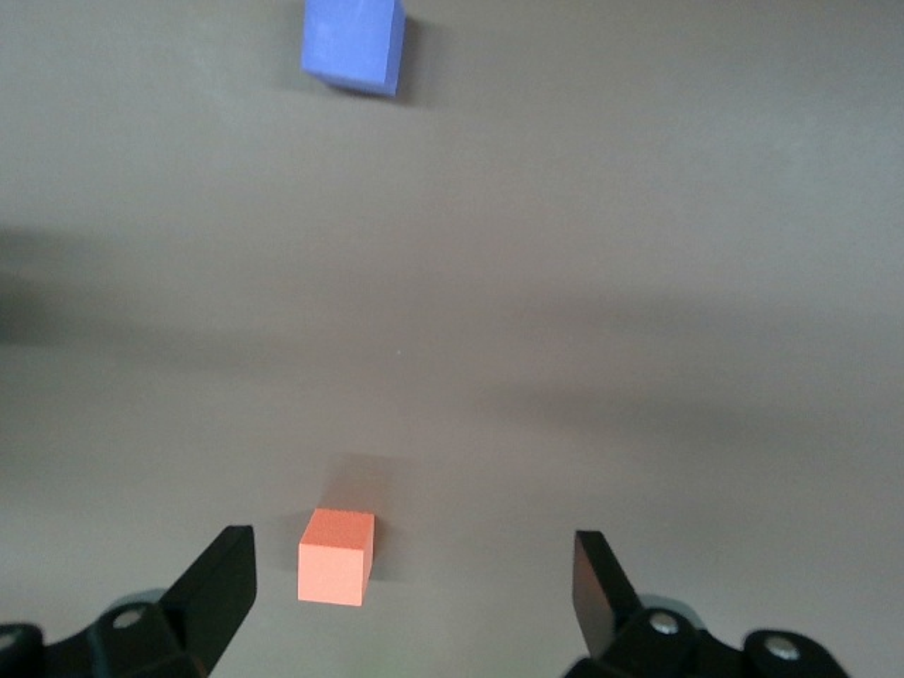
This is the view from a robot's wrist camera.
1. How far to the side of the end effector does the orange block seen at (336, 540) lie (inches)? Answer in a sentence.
For the fingers to line up with the orange block seen at (336, 540), the hand should shift 3.8in left.
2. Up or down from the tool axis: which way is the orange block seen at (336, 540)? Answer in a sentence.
To aim directly at the orange block seen at (336, 540), the end effector must shift, in its own frame, down.
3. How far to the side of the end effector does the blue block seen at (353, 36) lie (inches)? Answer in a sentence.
For the fingers to line up with the blue block seen at (353, 36), the hand should shift 2.2in left.
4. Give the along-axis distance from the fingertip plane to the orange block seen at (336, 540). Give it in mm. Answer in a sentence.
The gripper's remaining advance to be level with the orange block seen at (336, 540) is 327mm.
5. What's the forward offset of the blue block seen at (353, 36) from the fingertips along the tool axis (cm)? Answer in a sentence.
Along where the gripper points, the separation between its tips and the blue block seen at (353, 36) is 23.5cm.
